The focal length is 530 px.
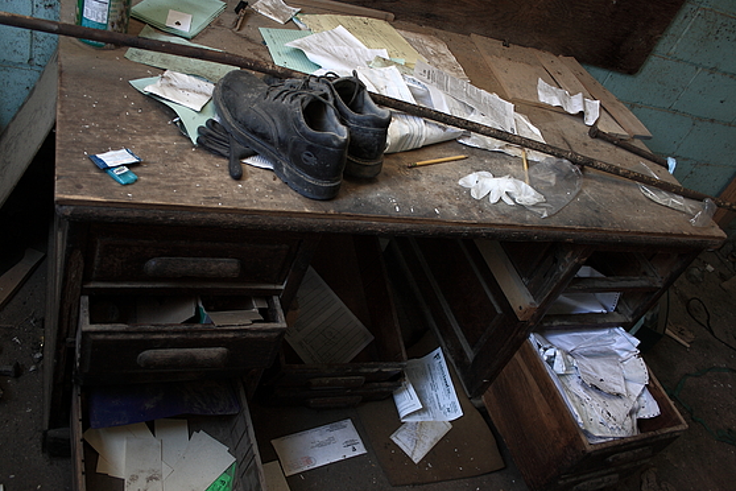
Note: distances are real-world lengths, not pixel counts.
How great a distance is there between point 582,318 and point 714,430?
98 cm

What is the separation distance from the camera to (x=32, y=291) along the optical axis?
164 centimetres

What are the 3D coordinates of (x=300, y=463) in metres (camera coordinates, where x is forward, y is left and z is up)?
(1.51, 0.19, -0.62)

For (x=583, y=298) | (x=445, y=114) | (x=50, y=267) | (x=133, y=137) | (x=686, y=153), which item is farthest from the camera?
(x=686, y=153)

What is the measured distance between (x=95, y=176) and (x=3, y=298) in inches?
39.8

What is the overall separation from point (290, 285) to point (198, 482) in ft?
1.66

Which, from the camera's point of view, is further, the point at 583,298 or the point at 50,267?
the point at 583,298

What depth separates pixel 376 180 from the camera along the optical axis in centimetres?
110

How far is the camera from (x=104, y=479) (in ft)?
3.75

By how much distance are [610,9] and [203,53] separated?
1726 mm

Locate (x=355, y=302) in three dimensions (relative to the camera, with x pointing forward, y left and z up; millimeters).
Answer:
(1801, 42, -193)

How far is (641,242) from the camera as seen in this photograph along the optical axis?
4.36 feet

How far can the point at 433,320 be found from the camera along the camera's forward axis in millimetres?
1962

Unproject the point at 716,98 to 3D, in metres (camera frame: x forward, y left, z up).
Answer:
(2.59, -1.69, 0.71)

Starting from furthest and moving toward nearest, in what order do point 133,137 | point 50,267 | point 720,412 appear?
point 720,412 > point 50,267 > point 133,137

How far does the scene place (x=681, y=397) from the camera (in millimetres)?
2235

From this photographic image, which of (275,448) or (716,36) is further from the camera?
(716,36)

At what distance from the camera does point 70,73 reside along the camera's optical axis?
41.1 inches

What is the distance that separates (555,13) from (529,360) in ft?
4.36

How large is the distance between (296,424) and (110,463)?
0.56 m

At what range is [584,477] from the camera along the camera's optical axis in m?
1.54

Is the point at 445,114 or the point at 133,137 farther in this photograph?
the point at 445,114

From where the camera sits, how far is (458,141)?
138 centimetres
